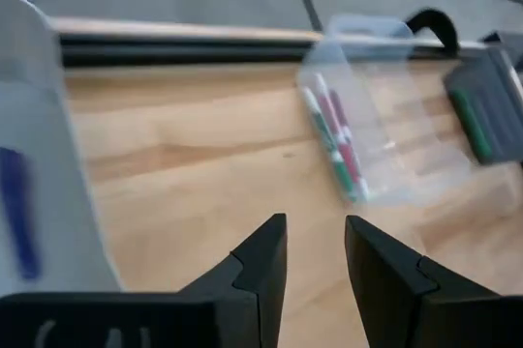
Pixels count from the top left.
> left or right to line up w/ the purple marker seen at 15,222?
Left
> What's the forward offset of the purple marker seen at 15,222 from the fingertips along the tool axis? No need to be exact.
Approximately 83 millimetres
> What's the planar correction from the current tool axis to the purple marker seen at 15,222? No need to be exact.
191 millimetres to the left and 42 millimetres down
